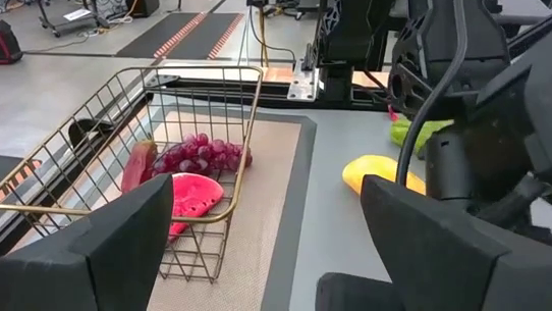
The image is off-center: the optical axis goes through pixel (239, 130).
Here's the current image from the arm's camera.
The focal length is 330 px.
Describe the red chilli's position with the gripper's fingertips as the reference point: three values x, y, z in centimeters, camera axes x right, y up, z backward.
(-14.7, -2.7, -33.1)
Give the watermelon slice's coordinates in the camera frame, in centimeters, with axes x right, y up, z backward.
(-6.0, -8.0, -40.9)
